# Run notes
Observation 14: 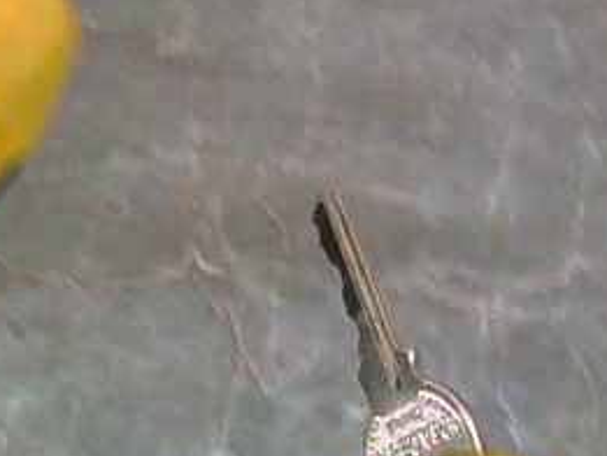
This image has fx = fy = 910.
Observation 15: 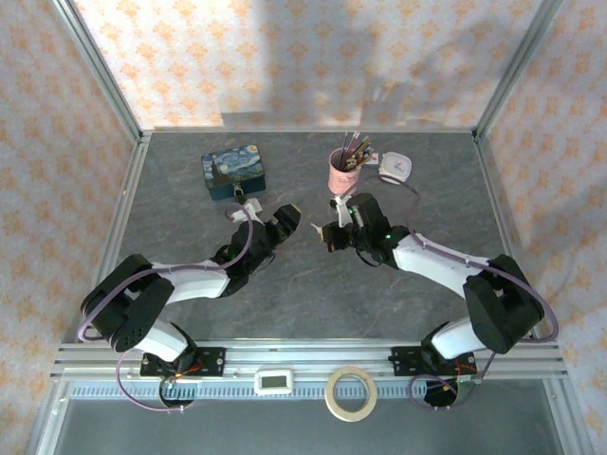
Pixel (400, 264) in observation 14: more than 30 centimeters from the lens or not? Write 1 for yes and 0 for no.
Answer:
0
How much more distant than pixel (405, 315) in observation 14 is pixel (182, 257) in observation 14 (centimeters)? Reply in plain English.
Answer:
The front-to-back separation from pixel (405, 315) in observation 14 back to pixel (182, 257) in observation 14 is 4.1 centimeters.
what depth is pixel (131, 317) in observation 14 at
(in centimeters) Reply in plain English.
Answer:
Pixel (131, 317) in observation 14 sits 26.0 centimeters from the camera.
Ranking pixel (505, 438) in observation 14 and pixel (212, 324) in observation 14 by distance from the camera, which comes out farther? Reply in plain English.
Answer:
As for pixel (505, 438) in observation 14 and pixel (212, 324) in observation 14, the farther away is pixel (212, 324) in observation 14.
